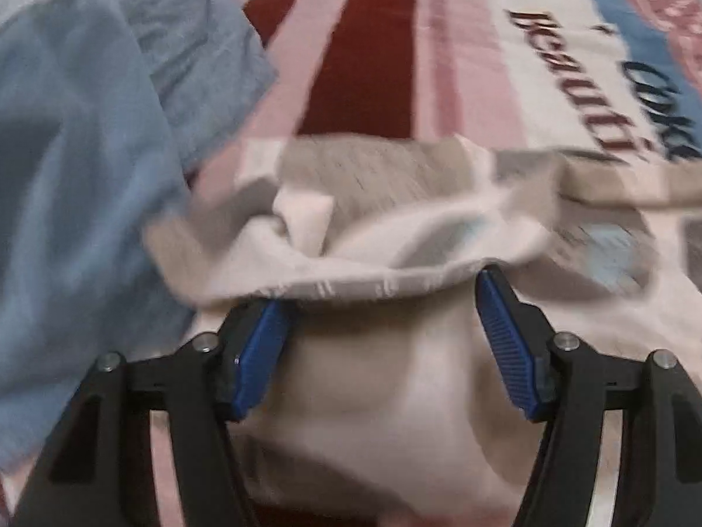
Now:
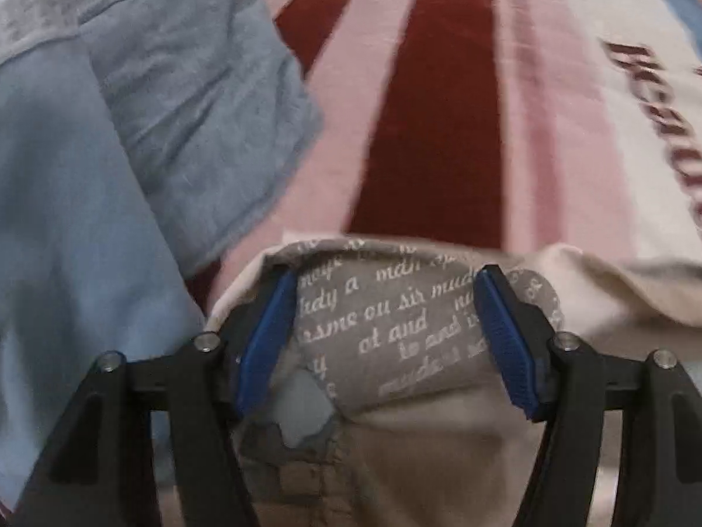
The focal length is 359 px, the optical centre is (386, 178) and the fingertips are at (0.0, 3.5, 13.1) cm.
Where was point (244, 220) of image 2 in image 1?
[216, 139]
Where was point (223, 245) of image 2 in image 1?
[199, 157]
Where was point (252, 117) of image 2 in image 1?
[223, 69]
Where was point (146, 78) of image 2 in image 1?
[145, 40]
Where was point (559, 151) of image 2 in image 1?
[459, 81]
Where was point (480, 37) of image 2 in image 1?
[404, 14]
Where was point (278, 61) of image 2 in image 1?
[244, 32]
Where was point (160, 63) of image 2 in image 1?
[156, 30]
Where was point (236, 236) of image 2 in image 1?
[210, 150]
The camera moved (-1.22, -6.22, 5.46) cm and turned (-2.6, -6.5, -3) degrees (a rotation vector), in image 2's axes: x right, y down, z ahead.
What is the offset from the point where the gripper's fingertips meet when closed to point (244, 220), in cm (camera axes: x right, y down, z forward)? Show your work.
In image 1: (216, 139)
Lens distortion: significant, but it mostly cancels in the depth
Without the rotation = (216, 139) rotated by (2.6, 6.5, 3) degrees = (265, 117)
Parallax in y = 117 - 220 = -103 px
Pixels from centre = 117 - 178 = -61 px
Depth = (focal length * move down - pixels from centre * move ahead) / parallax = (359 * (-6.22) - (-61) * 5.46) / (-103) = (-2232.98 - (-333.06)) / (-103) = -1899.92 / (-103) = 18.4 cm
Right of the camera: about -7.7 cm
Down from the camera: about 2.3 cm
From the fingertips = (right, down, depth) - fingertips = (-7.7, 2.3, 18.4) - (0.0, 3.5, 13.1) = (-7.7, -1.2, 5.3) cm
Would the fingertips close on that exact spot? no
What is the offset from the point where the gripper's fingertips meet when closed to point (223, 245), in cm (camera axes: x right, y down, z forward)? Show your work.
In image 1: (199, 157)
Lens distortion: too large to triangulate
Estimated depth: about 16.8 cm
Right of the camera: about -8.4 cm
Down from the camera: about 3.5 cm
From the fingertips = (right, down, depth) - fingertips = (-8.4, 3.5, 16.8) - (0.0, 3.5, 13.1) = (-8.4, 0.0, 3.7) cm
Would the fingertips close on that exact spot? no
